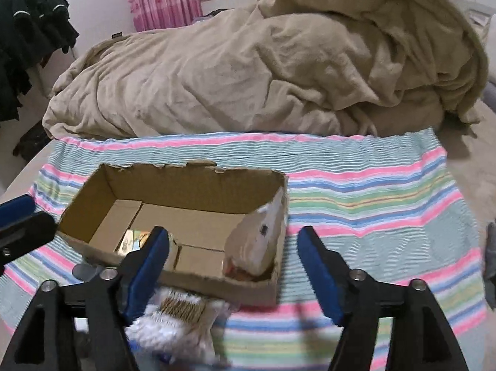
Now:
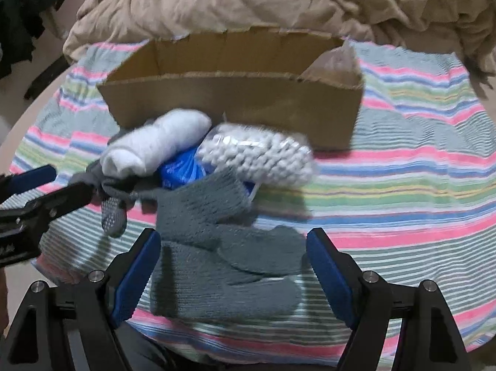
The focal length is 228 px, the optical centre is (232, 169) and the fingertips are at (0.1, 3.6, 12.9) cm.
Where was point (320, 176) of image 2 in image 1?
[242, 333]
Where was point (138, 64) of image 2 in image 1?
[89, 195]
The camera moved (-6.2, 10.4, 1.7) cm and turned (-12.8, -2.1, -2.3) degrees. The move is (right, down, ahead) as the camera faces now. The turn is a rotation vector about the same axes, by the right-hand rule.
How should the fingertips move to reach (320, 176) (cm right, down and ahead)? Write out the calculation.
In image 1: (242, 333)
Lens distortion: too large to triangulate
Estimated depth ≈ 18.0 cm
Right of the camera ≈ 7.3 cm
Down from the camera ≈ 0.6 cm
From the fingertips = (right, down, depth) - fingertips = (7.3, 0.6, 18.0) - (0.1, 3.6, 12.9) = (7.2, -3.0, 5.1) cm
Between the fingers? no
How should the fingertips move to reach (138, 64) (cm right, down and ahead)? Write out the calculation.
In image 1: (89, 195)
Lens distortion: too large to triangulate
Estimated depth ≈ 25.6 cm
Right of the camera ≈ -12.4 cm
Down from the camera ≈ -13.8 cm
From the fingertips = (right, down, depth) - fingertips = (-12.4, -13.8, 25.6) - (0.1, 3.6, 12.9) = (-12.5, -17.4, 12.7) cm
Between the fingers? no
